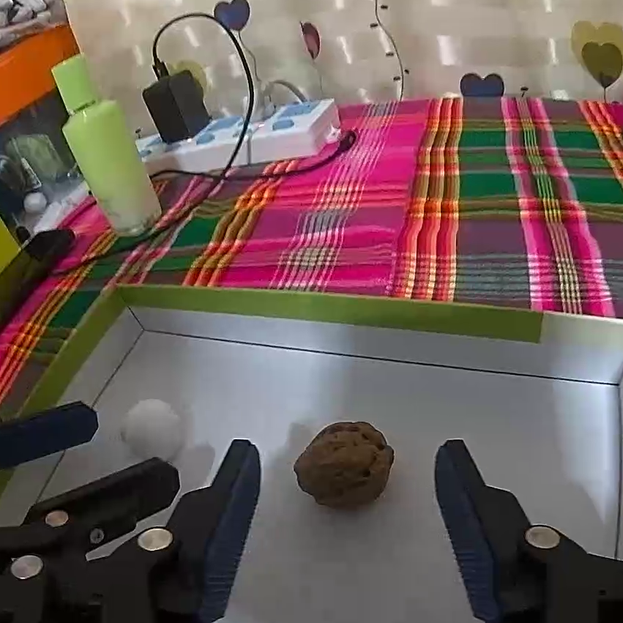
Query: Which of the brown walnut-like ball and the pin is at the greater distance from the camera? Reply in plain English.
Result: The pin, I'd say.
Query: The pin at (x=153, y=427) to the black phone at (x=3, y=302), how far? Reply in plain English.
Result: Just about 26 cm.
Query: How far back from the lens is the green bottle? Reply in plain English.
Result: The camera is 28 cm from the green bottle.
